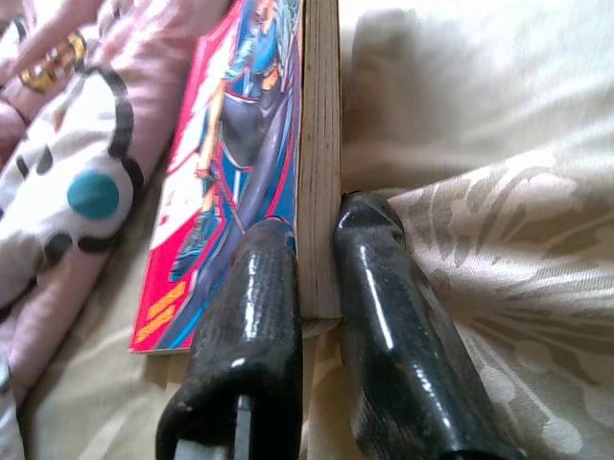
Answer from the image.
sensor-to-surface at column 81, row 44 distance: 405 millimetres
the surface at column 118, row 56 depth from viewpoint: 272 millimetres
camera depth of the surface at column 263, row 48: 170 millimetres
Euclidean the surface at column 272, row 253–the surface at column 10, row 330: 218 millimetres
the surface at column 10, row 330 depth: 213 millimetres
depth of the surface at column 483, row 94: 121 millimetres
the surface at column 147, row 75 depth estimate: 255 millimetres
